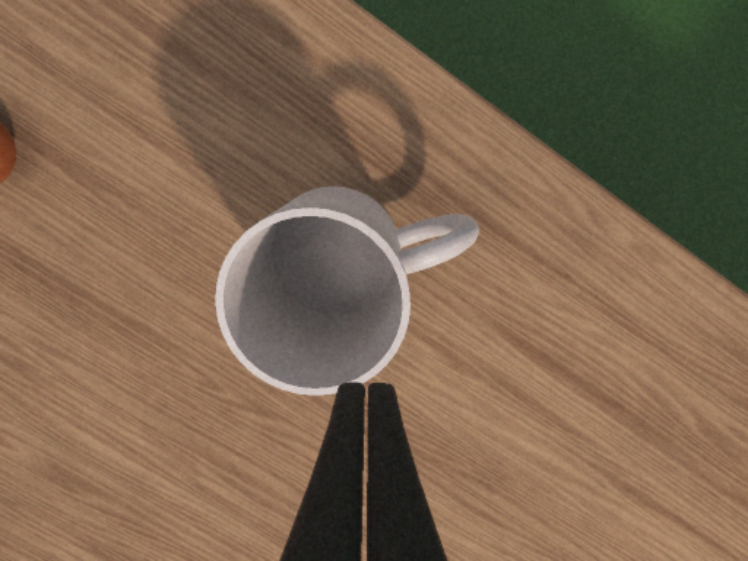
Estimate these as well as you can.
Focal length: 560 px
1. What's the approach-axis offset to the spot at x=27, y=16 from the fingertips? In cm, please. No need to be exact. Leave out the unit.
20
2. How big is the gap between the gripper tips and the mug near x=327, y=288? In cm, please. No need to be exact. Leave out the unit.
19
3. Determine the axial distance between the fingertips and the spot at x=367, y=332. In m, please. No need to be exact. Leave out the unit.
0.14
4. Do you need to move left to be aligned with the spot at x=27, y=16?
Yes
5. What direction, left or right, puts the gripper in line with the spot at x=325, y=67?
left
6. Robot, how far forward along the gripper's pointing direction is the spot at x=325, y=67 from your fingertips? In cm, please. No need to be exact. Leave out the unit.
19
